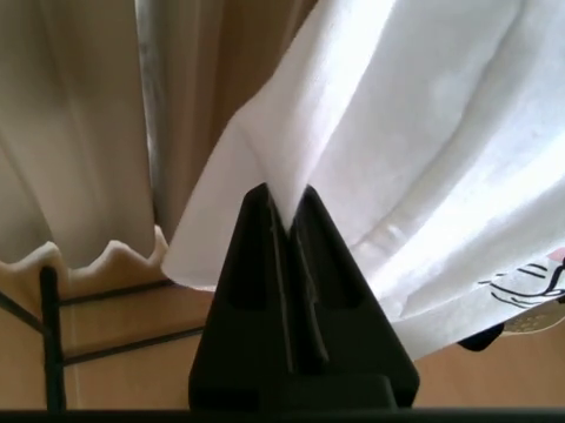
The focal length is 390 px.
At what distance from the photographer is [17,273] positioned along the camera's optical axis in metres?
1.08

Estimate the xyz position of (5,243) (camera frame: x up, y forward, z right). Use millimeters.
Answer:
(-85, 935, -729)

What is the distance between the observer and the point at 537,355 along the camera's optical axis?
1362mm

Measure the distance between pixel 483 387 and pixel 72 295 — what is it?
1.32 m

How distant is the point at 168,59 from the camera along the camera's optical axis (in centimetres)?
58.1

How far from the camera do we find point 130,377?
1.02m

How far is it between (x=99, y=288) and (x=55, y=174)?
49.0 centimetres

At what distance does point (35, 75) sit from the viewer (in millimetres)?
533

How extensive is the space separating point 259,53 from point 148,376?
0.90 metres

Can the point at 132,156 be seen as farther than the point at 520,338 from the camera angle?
No

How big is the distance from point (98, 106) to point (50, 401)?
0.80m

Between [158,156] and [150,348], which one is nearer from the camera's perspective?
[158,156]

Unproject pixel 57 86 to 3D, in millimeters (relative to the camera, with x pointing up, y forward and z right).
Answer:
(196, 562, -352)

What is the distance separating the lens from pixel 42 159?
0.69 meters

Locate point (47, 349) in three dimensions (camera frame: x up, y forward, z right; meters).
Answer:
(-0.383, 0.991, -0.648)

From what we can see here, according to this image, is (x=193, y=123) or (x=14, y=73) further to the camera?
(x=193, y=123)

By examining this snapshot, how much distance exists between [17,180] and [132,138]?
0.28 m

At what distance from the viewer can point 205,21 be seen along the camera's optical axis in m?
0.55

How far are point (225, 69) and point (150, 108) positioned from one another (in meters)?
0.15

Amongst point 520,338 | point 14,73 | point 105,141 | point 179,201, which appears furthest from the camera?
point 520,338

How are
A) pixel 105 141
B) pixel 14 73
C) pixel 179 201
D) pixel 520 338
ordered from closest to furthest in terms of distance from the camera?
pixel 14 73, pixel 105 141, pixel 179 201, pixel 520 338

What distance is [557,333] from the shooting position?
141.4cm

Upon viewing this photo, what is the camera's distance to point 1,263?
108.1 centimetres
